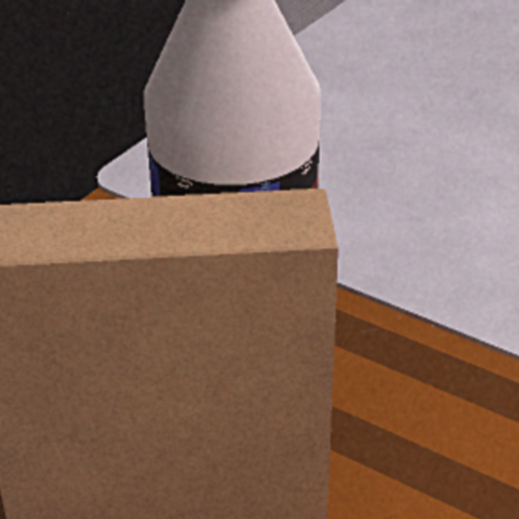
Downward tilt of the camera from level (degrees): 37
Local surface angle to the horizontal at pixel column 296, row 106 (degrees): 64
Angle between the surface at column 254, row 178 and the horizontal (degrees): 89
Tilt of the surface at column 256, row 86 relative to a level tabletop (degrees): 64
